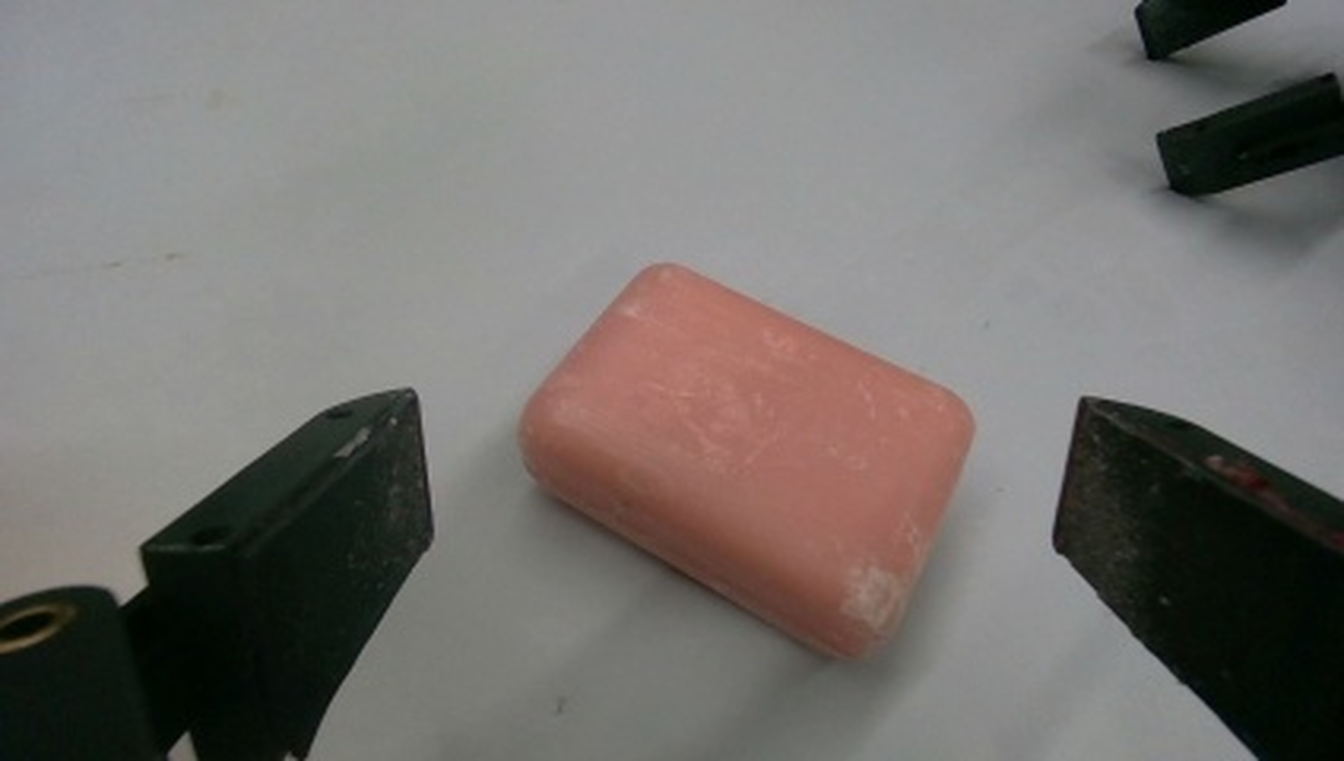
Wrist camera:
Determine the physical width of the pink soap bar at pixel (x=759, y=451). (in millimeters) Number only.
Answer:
73
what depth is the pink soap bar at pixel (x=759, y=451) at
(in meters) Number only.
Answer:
0.122
